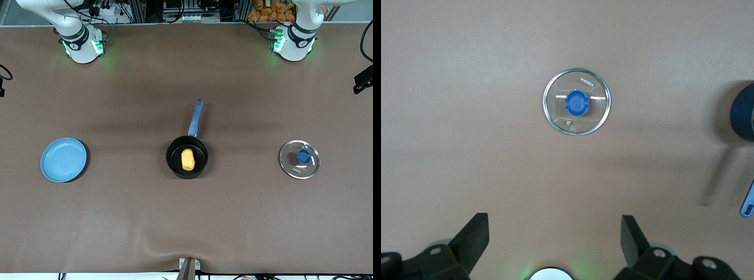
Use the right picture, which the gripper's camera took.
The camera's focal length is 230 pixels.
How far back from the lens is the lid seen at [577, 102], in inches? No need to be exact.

21 inches.

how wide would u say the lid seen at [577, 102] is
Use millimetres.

173 millimetres.

